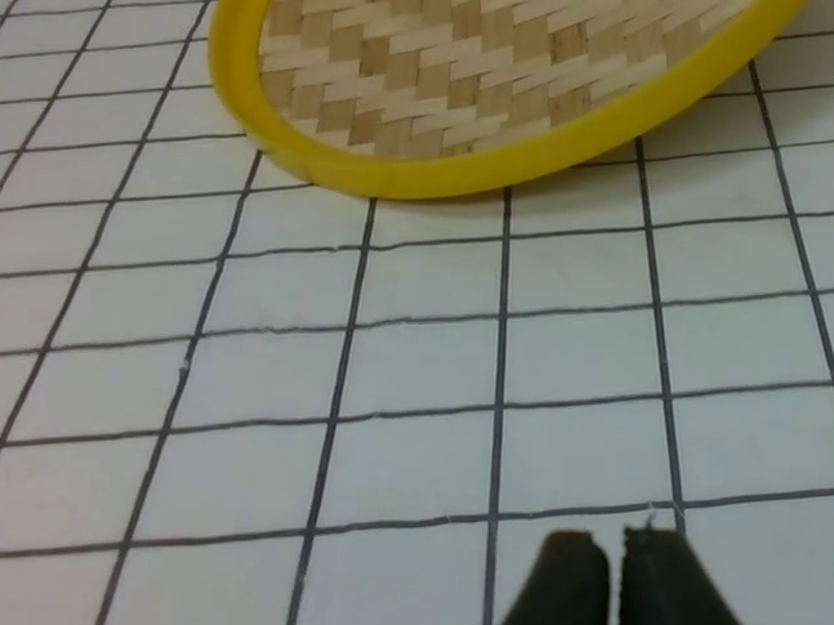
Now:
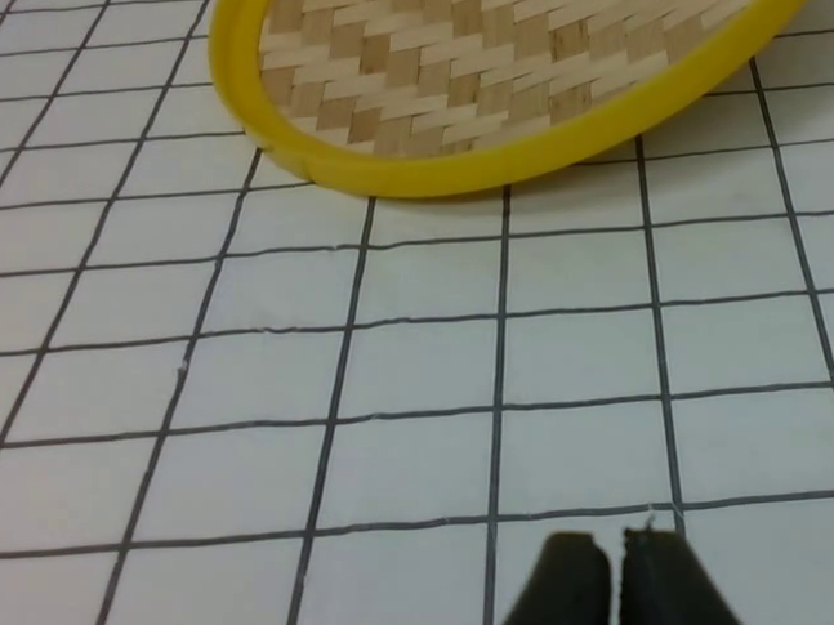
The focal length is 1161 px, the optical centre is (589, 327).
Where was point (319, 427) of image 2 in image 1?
[320, 426]
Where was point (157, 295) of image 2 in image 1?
[159, 296]
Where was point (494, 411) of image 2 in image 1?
[495, 410]
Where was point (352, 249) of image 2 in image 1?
[353, 250]
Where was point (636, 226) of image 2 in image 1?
[637, 227]
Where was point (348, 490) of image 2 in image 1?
[349, 489]
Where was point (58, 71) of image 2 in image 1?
[58, 73]
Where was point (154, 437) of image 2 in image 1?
[155, 436]
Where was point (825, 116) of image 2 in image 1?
[825, 118]
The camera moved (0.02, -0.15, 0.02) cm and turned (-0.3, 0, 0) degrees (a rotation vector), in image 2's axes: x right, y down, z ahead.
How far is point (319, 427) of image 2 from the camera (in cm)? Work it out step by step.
In image 1: (320, 426)
Lens distortion: small
Corrected for the turn = (320, 426) rotated by (0.3, 0, 0) degrees = (320, 420)
Disparity in y = 420 − 427 = -7 px, too small to triangulate
Depth by eye ≈ 32.4 cm
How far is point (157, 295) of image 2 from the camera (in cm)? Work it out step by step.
In image 1: (159, 296)
Lens distortion: small
Corrected for the turn = (159, 296) rotated by (0.3, 0, 0) degrees = (159, 290)
Disparity in y = 290 − 295 = -5 px, too small to triangulate
Depth by eye ≈ 37.3 cm
